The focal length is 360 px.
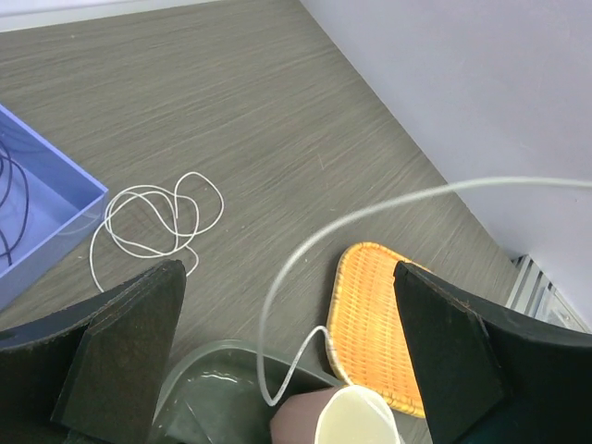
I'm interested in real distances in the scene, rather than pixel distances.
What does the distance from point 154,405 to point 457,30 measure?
2.262 feet

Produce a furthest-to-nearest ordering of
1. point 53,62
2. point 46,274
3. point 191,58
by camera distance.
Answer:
point 191,58 > point 53,62 > point 46,274

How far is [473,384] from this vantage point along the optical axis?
8.5 cm

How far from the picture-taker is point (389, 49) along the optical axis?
681 millimetres

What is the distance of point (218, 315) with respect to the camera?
15.12 inches

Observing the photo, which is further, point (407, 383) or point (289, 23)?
point (289, 23)

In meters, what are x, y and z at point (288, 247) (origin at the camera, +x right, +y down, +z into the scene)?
(-0.011, 0.030, 0.460)

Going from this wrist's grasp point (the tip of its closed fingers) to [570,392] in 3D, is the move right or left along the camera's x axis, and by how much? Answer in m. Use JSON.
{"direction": "right", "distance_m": 0.046}

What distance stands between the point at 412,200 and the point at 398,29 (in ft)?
1.038

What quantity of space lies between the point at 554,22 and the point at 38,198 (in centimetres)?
69.8

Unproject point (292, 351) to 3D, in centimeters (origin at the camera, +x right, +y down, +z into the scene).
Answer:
(-0.5, 14.3, 40.8)

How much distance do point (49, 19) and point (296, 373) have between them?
0.498m

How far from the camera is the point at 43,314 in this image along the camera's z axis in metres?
0.313

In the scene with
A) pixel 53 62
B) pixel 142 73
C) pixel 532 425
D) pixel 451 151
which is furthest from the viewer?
pixel 451 151

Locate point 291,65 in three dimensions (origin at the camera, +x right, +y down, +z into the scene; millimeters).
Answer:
(-9, -267, 610)

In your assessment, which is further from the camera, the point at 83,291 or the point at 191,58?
the point at 191,58

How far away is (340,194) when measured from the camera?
0.542 metres

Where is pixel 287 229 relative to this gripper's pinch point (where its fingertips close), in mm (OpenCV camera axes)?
(-9, -11, 321)

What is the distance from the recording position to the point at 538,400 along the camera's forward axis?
0.063m

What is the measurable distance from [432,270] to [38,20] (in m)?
0.625

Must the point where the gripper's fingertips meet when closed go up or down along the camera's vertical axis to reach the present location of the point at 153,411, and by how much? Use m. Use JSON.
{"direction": "down", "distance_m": 0.042}

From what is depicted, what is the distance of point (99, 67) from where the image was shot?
0.435 meters

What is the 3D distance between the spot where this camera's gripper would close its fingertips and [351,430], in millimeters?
235

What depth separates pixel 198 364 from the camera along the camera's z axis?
31.6 centimetres

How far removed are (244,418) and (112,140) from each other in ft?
1.078

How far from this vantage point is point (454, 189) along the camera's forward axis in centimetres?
69.4

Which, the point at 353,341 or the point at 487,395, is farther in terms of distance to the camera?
the point at 353,341
